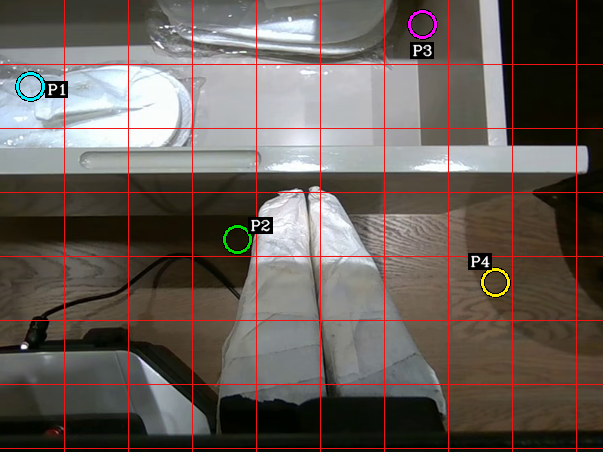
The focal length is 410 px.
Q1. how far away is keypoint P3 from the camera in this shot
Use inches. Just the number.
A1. 18.1

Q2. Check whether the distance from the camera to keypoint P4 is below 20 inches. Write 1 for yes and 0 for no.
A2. 0

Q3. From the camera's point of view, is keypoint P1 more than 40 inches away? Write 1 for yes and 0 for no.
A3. 0

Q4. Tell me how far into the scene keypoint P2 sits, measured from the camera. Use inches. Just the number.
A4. 32.8

